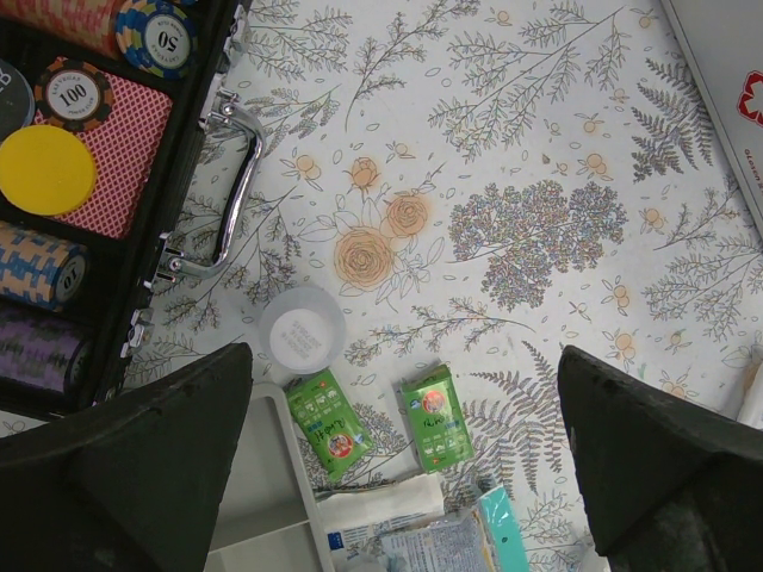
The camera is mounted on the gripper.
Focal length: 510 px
the green box @ (438,428) est. width (m) = 0.034
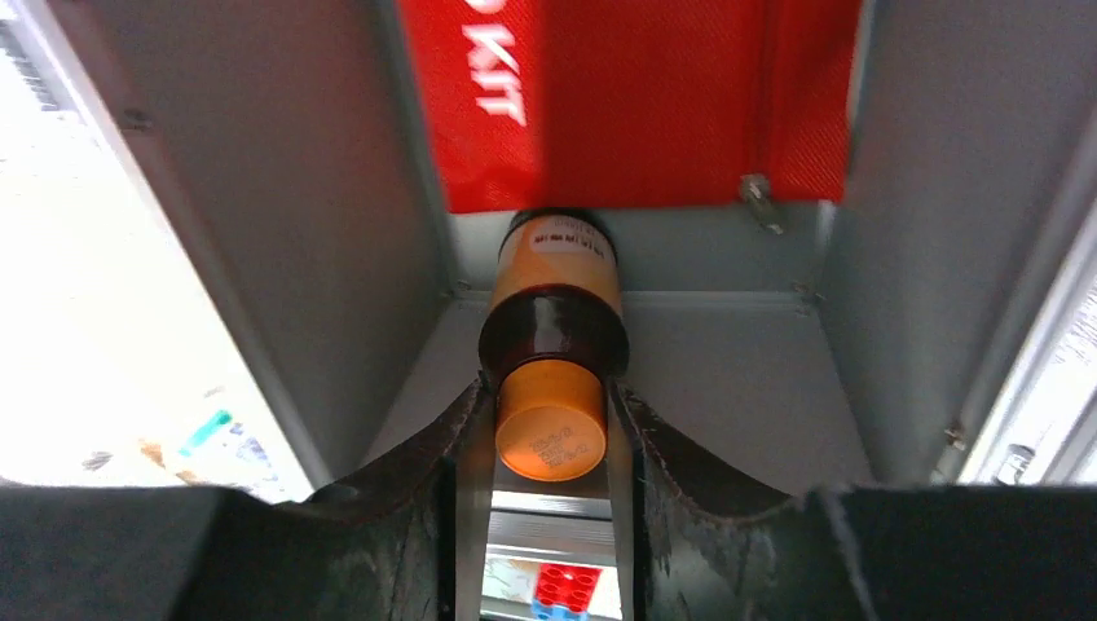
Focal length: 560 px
the brown bottle est. width (m) = 0.040
